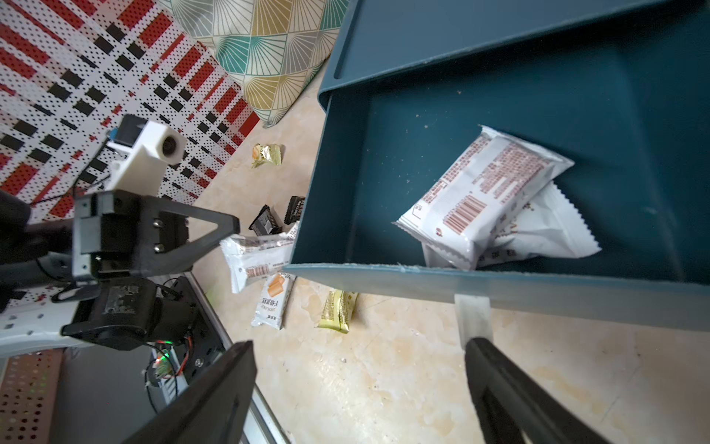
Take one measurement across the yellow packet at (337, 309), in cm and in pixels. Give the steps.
Real size: about 3.7 cm
Edge pixels: (324, 306), (351, 313)
Size in pixels = sqrt((351 - 324)^2 + (313 - 306)^2) = 28 px
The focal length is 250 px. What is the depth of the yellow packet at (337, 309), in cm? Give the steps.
Depth = focal length * real size / size in pixels = 250 * 3.7 / 28 = 33.0 cm
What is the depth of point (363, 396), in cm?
28.7
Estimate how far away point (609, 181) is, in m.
0.140
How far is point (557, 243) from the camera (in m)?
0.127
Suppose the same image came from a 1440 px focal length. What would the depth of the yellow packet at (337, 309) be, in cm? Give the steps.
Depth = focal length * real size / size in pixels = 1440 * 3.7 / 28 = 190.3 cm
